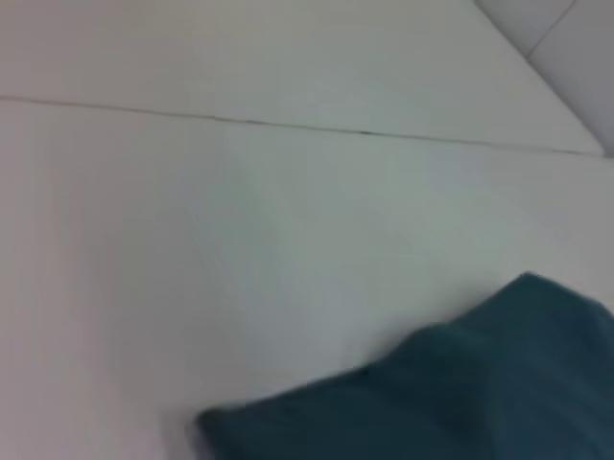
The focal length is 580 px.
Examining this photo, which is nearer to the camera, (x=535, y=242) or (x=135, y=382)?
(x=135, y=382)

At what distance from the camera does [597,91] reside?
2.561 feet

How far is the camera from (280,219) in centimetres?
33.5

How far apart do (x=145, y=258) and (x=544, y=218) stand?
15.23 inches

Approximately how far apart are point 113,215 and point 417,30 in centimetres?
52.2

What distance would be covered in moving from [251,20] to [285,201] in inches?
8.19

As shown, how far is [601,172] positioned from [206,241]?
22.35 inches

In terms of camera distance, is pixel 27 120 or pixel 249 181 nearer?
pixel 27 120

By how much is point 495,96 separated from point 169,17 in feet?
1.342

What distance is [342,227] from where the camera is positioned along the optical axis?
1.184 feet

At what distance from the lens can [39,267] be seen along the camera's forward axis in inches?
9.36

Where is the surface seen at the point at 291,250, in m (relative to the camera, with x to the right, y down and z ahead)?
(-0.005, 0.009, 0.323)

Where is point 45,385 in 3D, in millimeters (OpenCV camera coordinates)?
(-90, 54, 209)

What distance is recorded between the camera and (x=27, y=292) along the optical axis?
8.98 inches

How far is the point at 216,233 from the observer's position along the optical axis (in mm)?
301

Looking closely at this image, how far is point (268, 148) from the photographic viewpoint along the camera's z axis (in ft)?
1.234

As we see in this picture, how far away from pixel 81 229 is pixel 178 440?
10.3 centimetres

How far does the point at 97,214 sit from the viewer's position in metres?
0.271

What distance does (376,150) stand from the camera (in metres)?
0.447

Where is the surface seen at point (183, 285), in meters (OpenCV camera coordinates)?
(-0.054, 0.023, 0.269)

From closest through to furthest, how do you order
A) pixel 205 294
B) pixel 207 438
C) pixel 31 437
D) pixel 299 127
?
pixel 31 437
pixel 207 438
pixel 205 294
pixel 299 127

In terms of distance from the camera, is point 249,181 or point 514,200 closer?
point 249,181

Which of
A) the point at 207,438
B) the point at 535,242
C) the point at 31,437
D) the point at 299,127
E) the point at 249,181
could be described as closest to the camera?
the point at 31,437
